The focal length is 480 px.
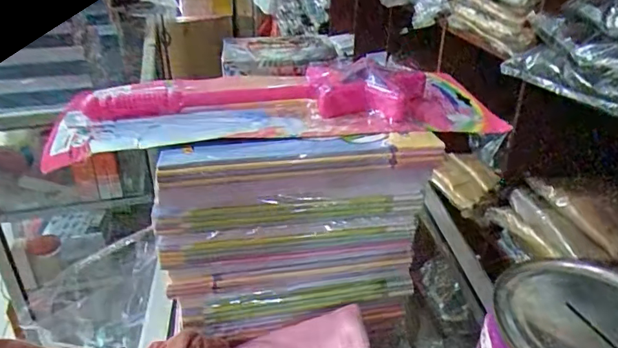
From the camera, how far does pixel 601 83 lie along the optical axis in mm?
577

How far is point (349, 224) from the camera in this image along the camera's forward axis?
0.392m

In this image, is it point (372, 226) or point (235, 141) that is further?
point (372, 226)

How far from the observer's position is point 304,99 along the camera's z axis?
409 mm

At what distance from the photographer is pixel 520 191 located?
31.78 inches

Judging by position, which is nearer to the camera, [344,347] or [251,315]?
[344,347]

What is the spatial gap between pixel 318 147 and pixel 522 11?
53.6 centimetres

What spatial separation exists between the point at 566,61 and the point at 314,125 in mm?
438

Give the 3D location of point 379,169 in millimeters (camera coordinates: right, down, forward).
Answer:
(53, -4, 361)

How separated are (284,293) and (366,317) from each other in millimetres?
86

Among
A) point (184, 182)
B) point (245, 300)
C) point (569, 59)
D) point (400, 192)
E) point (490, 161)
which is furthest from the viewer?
point (490, 161)

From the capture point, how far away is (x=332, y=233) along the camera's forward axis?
393mm

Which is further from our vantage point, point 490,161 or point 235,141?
point 490,161

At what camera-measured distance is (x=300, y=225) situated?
384 millimetres

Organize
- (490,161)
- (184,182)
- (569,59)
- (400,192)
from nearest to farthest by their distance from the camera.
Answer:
(184,182) < (400,192) < (569,59) < (490,161)

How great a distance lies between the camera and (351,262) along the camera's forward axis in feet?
1.356

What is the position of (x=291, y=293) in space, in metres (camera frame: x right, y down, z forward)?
(-0.016, 0.106, 0.425)

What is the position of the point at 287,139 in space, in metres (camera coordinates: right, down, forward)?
(-0.016, -0.026, 0.358)

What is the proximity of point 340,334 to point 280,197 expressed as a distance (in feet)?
0.406

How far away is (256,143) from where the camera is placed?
0.349 meters

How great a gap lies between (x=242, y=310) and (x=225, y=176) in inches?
5.75

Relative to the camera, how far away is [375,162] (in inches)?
14.00

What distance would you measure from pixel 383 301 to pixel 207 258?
0.561 feet
